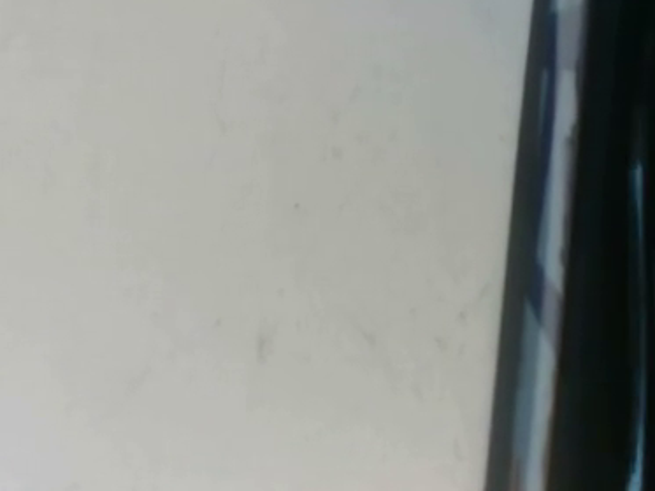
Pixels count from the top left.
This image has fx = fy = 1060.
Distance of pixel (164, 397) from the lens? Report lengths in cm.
approx. 16.4 centimetres
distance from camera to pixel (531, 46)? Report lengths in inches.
approx. 5.9 inches
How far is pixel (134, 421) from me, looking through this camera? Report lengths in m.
approx. 0.165 metres
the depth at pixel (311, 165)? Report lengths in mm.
approx. 156 millimetres
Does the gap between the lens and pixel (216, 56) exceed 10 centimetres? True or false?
true
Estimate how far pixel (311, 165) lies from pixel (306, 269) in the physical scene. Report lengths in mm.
approx. 15 millimetres
